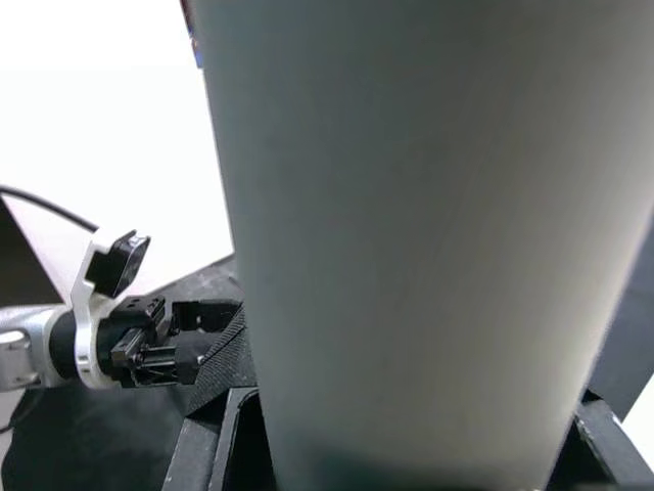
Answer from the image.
the spot at column 96, row 302 or the spot at column 206, row 442 nearer to camera
Answer in a sentence. -> The spot at column 206, row 442 is closer to the camera.
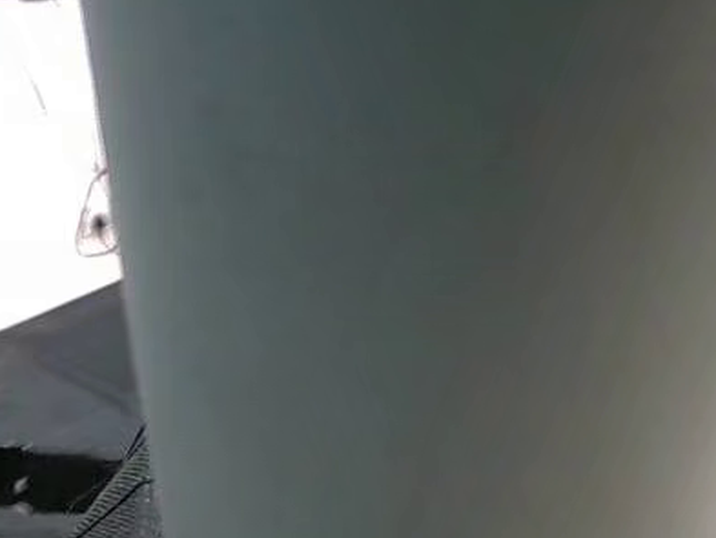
the spot at column 30, row 506 or the spot at column 636, row 227 nearer to camera
Answer in a sentence. -> The spot at column 636, row 227 is closer to the camera.
